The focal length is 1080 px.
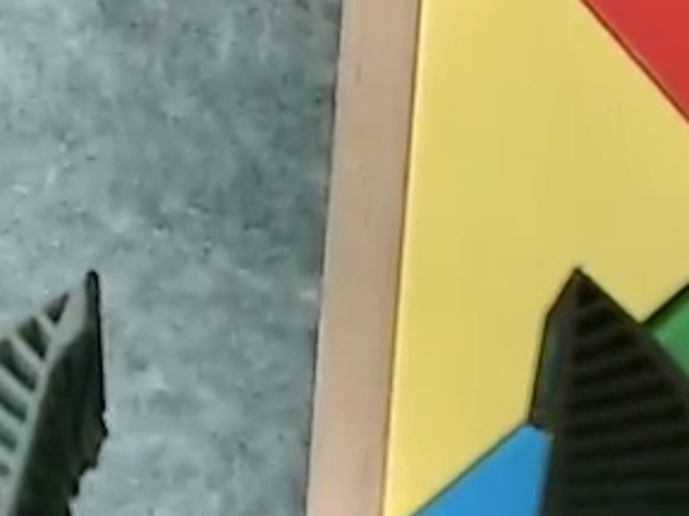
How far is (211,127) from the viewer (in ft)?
0.48

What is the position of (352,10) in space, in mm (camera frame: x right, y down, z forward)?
(1, -33, 142)

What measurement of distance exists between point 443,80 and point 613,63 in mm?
22

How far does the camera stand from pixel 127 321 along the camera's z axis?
0.15m

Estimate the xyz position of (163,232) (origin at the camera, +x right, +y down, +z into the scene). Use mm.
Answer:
(-25, -3, 149)

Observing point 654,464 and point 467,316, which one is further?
point 467,316

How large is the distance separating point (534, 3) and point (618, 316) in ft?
0.15

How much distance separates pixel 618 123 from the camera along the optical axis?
0.14m

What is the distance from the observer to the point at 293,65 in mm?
147

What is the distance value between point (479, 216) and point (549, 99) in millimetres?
18

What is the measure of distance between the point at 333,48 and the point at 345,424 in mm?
51

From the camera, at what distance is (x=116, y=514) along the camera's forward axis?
6.05 inches

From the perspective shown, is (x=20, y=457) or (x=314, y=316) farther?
(x=314, y=316)

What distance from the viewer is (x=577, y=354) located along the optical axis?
11.4 centimetres

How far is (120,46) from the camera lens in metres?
0.15

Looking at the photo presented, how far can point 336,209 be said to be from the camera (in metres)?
0.14

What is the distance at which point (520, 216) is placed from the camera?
0.474ft

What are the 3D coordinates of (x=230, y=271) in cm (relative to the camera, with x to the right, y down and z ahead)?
(-1.6, 0.2, 15.0)

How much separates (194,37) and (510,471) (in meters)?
0.07

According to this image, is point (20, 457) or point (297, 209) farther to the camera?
point (297, 209)

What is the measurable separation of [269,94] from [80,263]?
3.6cm
